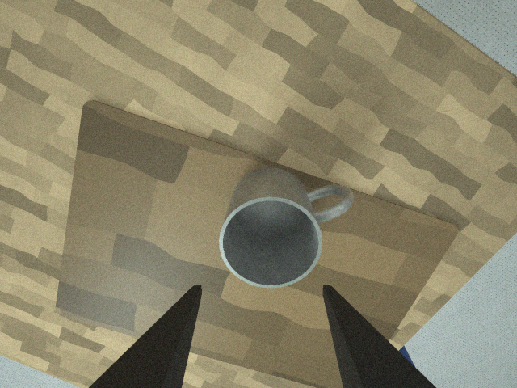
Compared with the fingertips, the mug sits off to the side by 15 mm right.
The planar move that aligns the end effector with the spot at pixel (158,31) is 92 mm left and 140 mm up.
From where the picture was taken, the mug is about 325 mm away.
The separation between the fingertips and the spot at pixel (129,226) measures 228 mm.
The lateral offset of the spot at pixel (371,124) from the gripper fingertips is 104 mm right.
